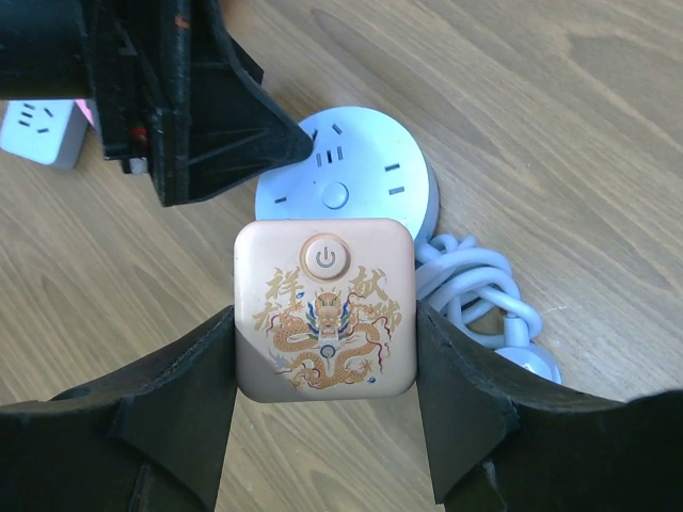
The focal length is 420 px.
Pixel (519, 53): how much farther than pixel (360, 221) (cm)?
9.7 cm
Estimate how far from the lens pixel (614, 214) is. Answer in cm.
20.9 cm
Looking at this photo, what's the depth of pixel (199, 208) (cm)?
28.9 cm
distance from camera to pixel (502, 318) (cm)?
22.2 cm
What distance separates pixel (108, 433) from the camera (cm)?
6.3 cm
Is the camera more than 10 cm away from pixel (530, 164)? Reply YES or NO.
YES
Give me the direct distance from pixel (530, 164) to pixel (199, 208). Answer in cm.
21.0 cm
